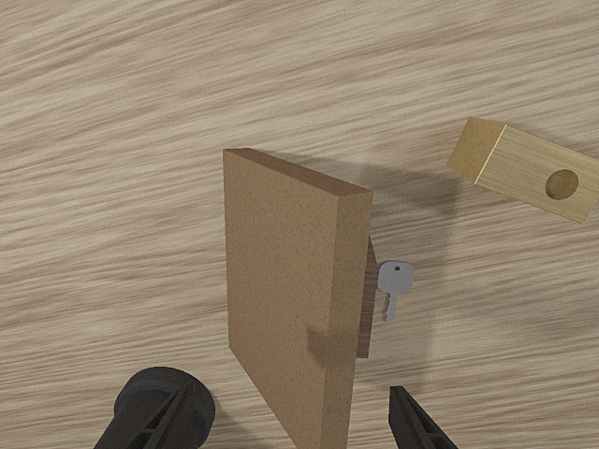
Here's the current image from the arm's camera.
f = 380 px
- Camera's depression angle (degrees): 70
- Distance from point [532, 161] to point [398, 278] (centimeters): 13
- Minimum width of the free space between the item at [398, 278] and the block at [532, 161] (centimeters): 8
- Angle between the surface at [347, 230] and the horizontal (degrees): 36
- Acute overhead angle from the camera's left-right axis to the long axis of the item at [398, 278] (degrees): 87
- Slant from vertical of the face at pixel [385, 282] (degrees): 90
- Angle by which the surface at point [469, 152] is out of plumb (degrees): 0
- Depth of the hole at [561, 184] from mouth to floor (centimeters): 1
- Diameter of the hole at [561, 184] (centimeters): 2
